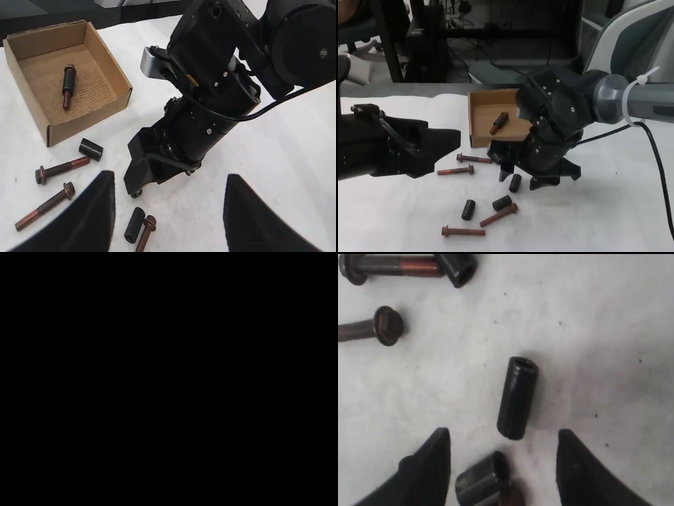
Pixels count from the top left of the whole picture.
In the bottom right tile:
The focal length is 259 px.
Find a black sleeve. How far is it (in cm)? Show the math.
Pixel: (517, 397)
Edge pixels: (509, 438), (525, 358)
Size in the image = √((525 − 509)² + (438 − 358)²) = 82 px
Real size ≈ 4.4 cm
Depth = focal length × real size / size in the image = 259 × 4.4 / 82 = 13.9 cm
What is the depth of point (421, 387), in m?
0.173
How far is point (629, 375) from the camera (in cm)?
12.9
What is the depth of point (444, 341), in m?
0.159
